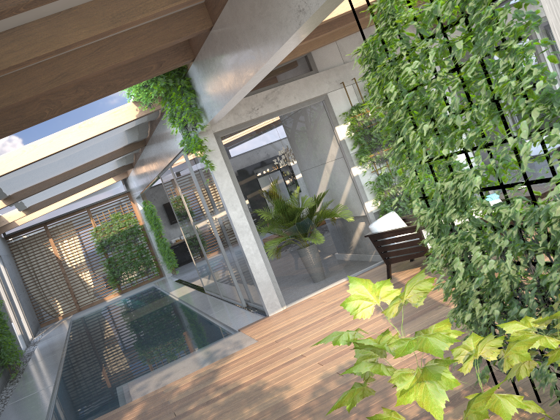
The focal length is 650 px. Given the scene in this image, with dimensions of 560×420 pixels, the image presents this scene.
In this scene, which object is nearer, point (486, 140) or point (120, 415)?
point (486, 140)

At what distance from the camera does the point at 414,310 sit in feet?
21.7

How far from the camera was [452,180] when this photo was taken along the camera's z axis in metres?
3.53

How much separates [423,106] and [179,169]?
815cm

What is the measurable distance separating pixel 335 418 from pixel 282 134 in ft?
17.3

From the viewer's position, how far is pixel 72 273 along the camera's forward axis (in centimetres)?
2171

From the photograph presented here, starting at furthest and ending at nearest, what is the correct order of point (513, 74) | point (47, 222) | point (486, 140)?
point (47, 222) > point (486, 140) > point (513, 74)

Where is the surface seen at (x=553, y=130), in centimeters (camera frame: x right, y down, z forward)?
(115, -33, 268)

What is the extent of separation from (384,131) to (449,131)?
68cm

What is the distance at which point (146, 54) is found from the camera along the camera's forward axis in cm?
636

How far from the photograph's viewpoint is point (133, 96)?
30.5ft

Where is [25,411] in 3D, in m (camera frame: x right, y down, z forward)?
(-3.54, 2.80, 9.25)

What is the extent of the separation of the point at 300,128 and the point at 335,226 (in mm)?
1531

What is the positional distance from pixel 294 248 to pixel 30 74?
14.8 ft

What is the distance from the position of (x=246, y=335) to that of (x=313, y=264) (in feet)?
4.95

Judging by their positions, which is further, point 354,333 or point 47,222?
point 47,222

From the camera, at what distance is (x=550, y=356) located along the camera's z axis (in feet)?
6.14

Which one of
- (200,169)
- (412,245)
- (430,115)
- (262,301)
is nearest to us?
(430,115)

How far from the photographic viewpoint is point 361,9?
8189 millimetres

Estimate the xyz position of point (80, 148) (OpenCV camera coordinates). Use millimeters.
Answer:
(-3313, -1022, 10826)

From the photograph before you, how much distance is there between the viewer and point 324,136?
9.49 metres

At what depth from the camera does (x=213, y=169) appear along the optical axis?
27.9 ft

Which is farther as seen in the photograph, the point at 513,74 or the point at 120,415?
the point at 120,415
